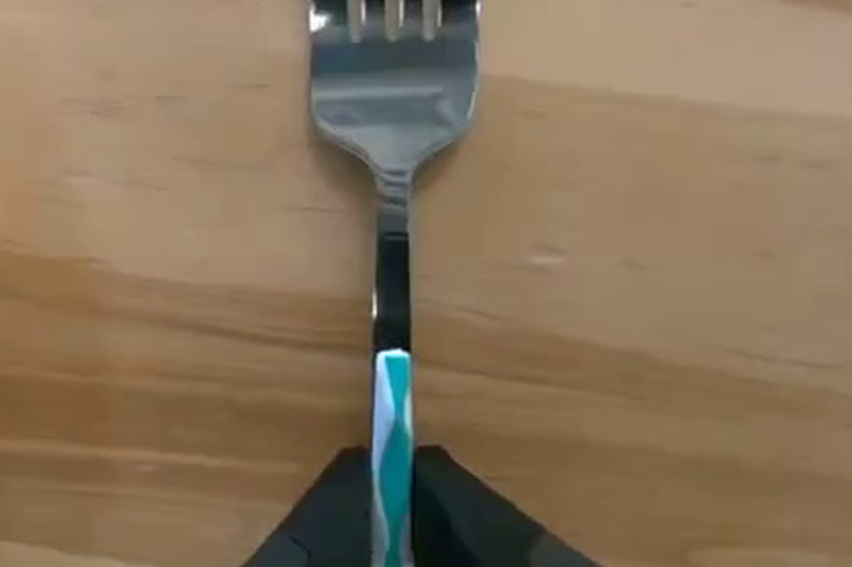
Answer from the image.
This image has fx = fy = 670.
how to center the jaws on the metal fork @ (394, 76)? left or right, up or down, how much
left by 0.2 cm and up by 6.1 cm
